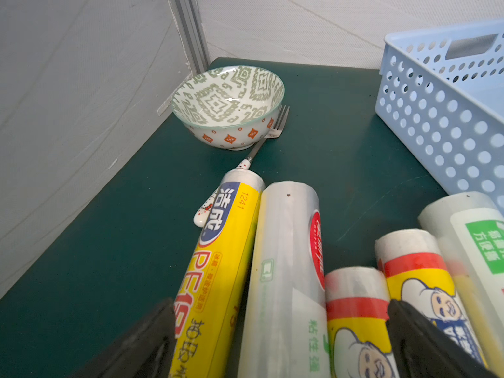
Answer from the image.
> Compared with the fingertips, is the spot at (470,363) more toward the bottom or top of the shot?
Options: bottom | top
bottom
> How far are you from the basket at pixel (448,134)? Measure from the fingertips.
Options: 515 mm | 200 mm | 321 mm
200 mm
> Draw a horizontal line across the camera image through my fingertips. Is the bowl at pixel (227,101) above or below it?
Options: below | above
above
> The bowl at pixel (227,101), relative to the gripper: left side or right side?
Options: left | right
left
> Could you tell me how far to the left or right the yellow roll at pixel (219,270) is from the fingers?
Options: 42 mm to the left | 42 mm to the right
42 mm to the left
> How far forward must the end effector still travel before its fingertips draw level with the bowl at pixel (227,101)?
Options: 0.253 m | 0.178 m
0.253 m
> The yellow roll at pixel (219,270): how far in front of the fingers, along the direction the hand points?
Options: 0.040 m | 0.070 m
0.040 m
